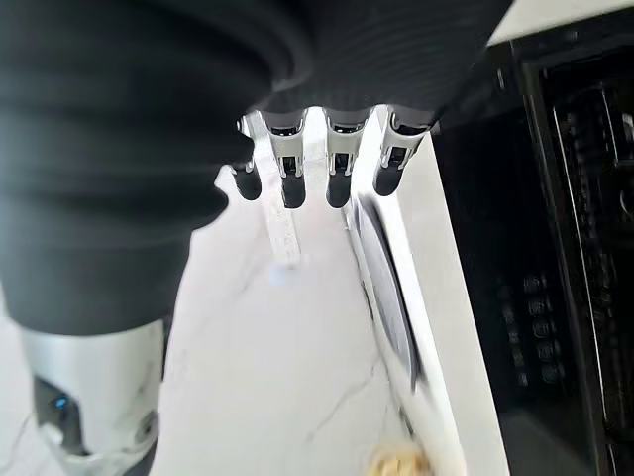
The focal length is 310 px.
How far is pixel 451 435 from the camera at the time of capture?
0.330 meters

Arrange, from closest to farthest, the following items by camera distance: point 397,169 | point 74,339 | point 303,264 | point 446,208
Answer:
point 74,339
point 397,169
point 446,208
point 303,264

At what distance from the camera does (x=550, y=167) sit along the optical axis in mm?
317

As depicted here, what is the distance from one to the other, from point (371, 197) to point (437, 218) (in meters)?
0.085

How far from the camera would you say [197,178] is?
0.061 meters

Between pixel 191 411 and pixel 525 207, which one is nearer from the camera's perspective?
pixel 525 207

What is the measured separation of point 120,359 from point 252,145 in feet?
0.175

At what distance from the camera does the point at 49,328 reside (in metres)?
0.056

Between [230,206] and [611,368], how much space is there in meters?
0.779

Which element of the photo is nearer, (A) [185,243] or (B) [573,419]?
(A) [185,243]

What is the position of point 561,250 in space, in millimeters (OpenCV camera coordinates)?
(267, -3, 322)

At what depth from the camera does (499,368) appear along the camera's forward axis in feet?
1.065

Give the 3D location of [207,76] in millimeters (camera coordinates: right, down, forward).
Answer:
(-15, -28, 51)

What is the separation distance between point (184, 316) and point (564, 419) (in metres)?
0.813

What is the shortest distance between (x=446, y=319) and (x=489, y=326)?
0.065m

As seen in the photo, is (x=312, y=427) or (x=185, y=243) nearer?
(x=185, y=243)

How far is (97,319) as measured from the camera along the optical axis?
0.190 ft

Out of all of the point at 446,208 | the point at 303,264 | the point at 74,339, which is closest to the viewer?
the point at 74,339

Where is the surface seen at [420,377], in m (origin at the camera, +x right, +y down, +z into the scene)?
(0.149, 0.155, 0.395)

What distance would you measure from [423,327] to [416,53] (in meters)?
0.289

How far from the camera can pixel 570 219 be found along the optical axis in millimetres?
324

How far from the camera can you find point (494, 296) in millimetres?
321

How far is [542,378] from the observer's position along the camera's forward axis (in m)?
0.330
